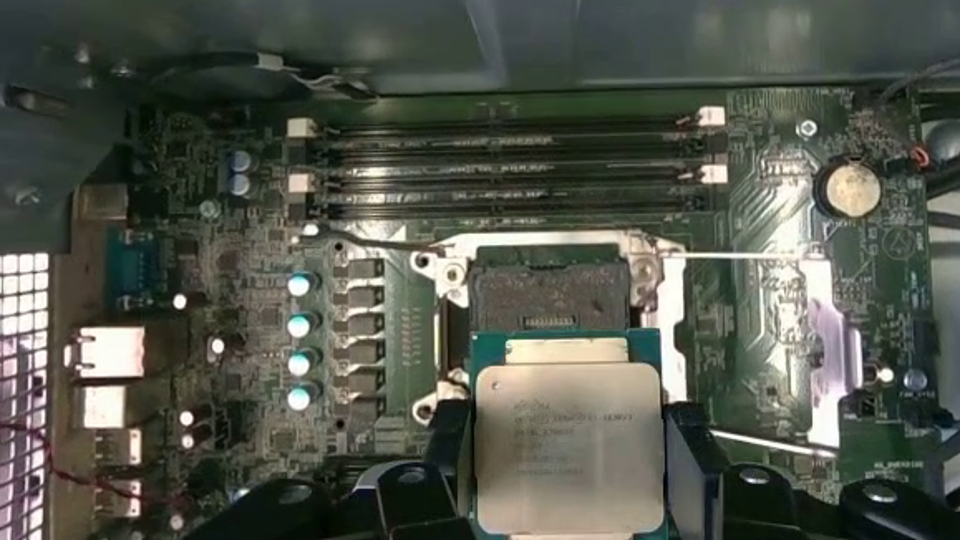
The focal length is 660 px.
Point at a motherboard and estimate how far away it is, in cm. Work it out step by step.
Position in the image: (329, 249)
Edge pixels: (145, 332), (930, 301)
Size in pixels = sqrt((930 - 145)^2 + (332 - 301)^2) = 786 px
Physical size: about 28.2 cm
Depth = focal length * physical size / size in pixels = 660 * 28.2 / 786 = 23.7 cm
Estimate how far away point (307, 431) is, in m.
0.243
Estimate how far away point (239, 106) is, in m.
0.253
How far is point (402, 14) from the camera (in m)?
0.163
